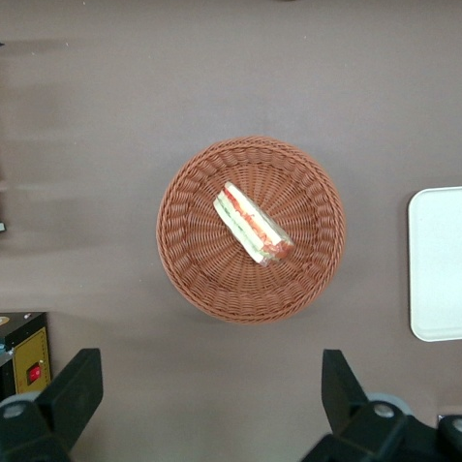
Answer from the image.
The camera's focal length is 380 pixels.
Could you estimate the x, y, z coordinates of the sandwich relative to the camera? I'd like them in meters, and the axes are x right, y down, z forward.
(0.015, -0.015, 0.545)
